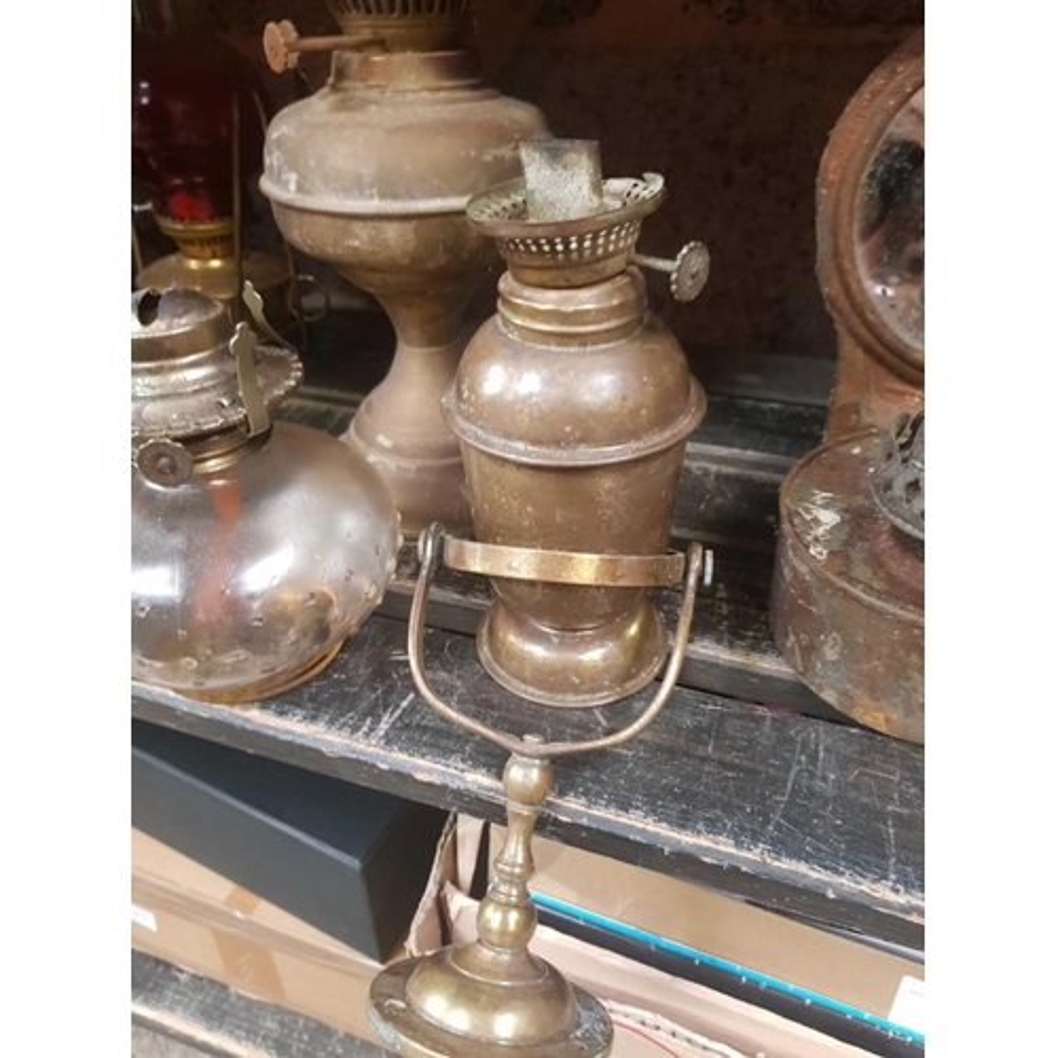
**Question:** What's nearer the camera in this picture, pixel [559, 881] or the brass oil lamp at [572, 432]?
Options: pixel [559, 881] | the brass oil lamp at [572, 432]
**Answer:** the brass oil lamp at [572, 432]

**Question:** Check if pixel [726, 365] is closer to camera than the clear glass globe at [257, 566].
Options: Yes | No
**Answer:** No

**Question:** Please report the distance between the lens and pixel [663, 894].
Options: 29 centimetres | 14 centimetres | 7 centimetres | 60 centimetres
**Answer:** 60 centimetres

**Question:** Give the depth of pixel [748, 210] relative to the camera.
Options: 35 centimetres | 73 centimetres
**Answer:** 73 centimetres

